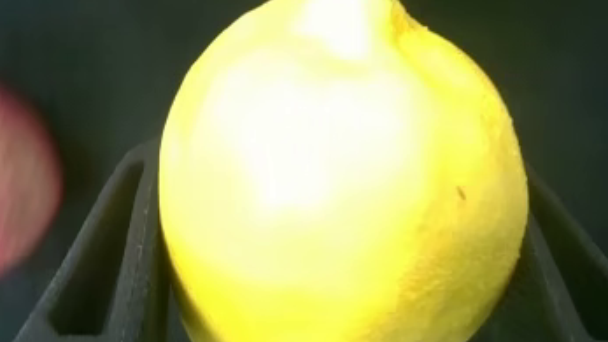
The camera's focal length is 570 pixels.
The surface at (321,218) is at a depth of 7.8 cm.
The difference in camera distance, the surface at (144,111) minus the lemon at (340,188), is 13.8 cm.
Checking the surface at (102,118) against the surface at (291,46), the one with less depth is the surface at (291,46).
